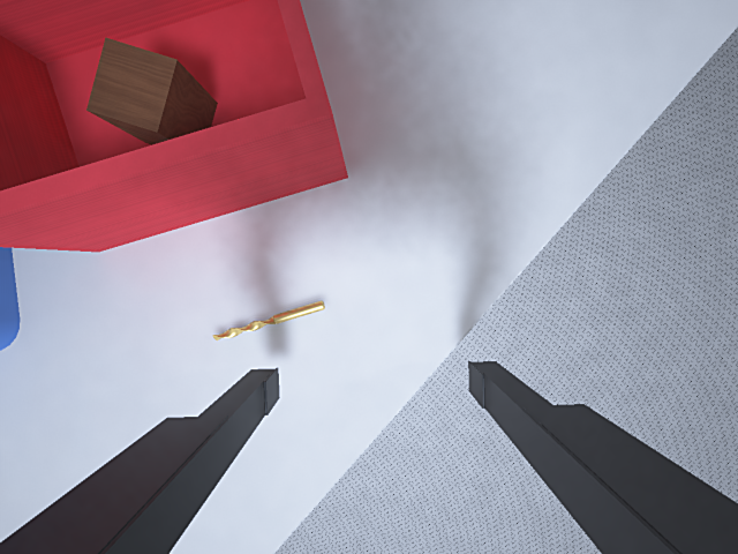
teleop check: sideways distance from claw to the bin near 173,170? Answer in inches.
3.1 inches to the left.
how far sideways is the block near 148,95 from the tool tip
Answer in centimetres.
11.1 centimetres to the left.
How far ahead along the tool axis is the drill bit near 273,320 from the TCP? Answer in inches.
0.7 inches.
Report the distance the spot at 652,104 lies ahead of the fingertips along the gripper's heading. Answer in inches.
0.9 inches.
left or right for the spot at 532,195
Right.
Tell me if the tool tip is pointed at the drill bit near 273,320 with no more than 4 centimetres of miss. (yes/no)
No.
